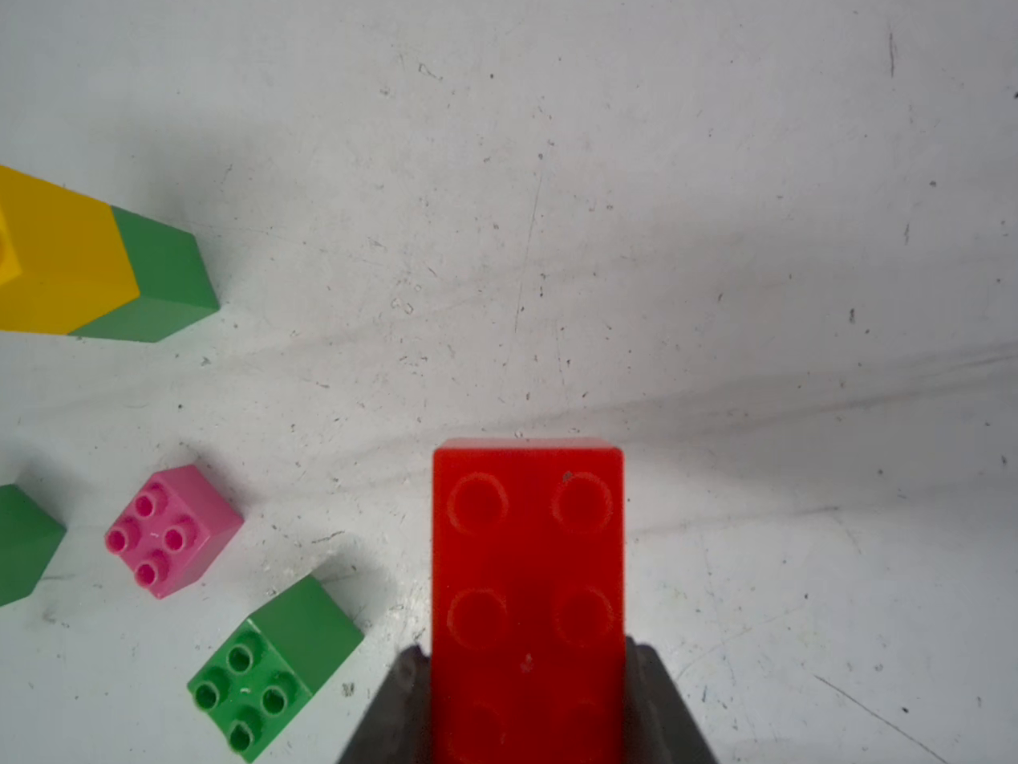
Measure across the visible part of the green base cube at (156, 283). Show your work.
True size: about 4.2 cm
Edge pixels: (137, 340), (175, 229)
Apparent size = sqrt((175 - 137)^2 + (340 - 229)^2) = 117 px
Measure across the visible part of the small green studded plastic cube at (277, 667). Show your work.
True size: about 3.1 cm
Edge pixels: (236, 630), (310, 697)
Apparent size = sqrt((310 - 236)^2 + (697 - 630)^2) = 100 px
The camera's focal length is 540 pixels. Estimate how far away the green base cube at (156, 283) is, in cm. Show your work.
Depth = focal length * true size / apparent size = 540 * 4.2 / 117 = 19.4 cm
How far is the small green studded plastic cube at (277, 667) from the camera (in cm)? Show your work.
Depth = focal length * true size / apparent size = 540 * 3.1 / 100 = 16.7 cm
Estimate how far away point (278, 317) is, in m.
0.213
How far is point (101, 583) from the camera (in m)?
0.219
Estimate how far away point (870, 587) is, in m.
0.183
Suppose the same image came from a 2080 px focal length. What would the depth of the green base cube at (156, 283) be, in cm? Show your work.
Depth = focal length * true size / apparent size = 2080 * 4.2 / 117 = 74.7 cm
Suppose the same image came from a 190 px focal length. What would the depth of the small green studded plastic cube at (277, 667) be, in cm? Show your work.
Depth = focal length * true size / apparent size = 190 * 3.1 / 100 = 5.9 cm
